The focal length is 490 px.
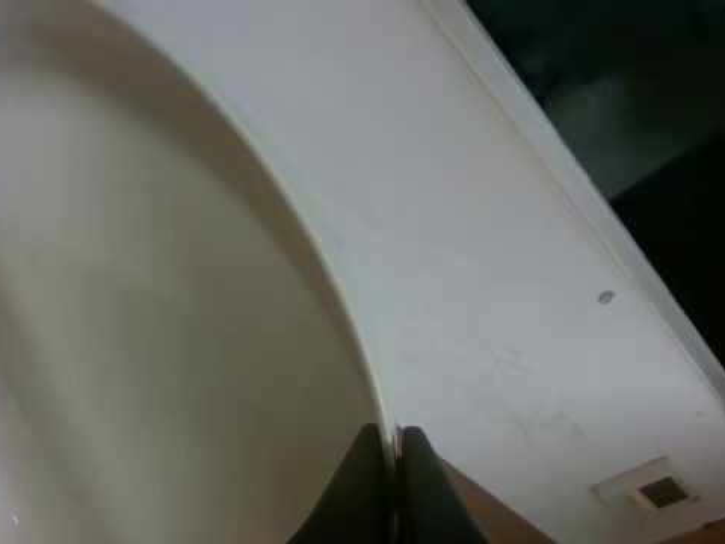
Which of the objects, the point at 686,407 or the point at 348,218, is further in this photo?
the point at 686,407

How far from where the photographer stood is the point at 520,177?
1.577ft

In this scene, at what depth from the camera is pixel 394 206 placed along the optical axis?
1.655 feet

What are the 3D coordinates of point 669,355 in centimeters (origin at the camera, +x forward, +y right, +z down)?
(60.2, 39.4, 10.7)

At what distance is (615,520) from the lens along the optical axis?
80.7cm

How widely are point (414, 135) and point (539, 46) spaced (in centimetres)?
13.2

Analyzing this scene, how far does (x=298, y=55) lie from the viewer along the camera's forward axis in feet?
1.400

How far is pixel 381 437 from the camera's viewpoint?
91 millimetres

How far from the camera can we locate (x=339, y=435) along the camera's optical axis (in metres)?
0.117

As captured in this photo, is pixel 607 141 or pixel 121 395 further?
pixel 607 141

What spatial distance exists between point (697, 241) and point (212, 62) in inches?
19.76

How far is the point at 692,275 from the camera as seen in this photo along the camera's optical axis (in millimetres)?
506

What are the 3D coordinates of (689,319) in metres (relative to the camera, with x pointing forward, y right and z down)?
(0.541, 0.378, 0.055)

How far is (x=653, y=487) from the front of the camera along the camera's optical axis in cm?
74.6

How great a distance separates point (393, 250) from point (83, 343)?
0.416m

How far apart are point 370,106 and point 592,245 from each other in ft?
0.921

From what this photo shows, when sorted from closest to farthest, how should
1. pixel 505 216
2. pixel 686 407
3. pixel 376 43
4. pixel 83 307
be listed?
pixel 83 307
pixel 376 43
pixel 505 216
pixel 686 407

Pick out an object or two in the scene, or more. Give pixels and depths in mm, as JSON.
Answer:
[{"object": "white plate", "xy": [138, 302], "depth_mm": 125}]
